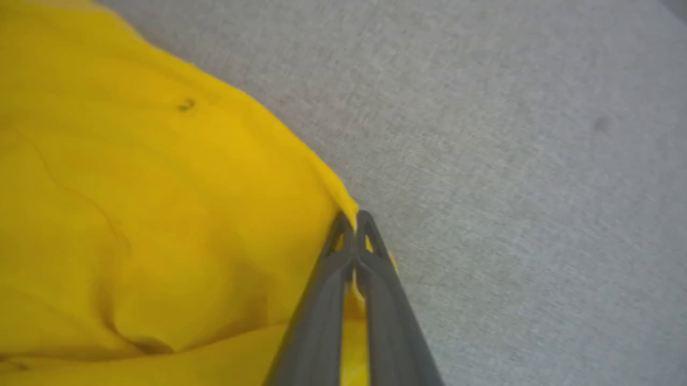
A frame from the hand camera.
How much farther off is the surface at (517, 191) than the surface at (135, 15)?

2.6 cm

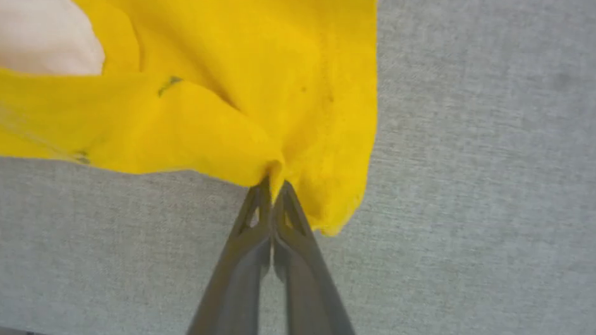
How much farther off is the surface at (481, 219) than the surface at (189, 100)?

2.6 cm

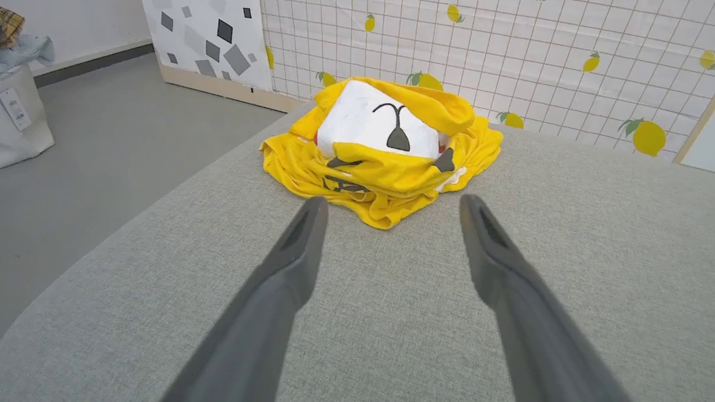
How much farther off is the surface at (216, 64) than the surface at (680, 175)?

88.2 cm

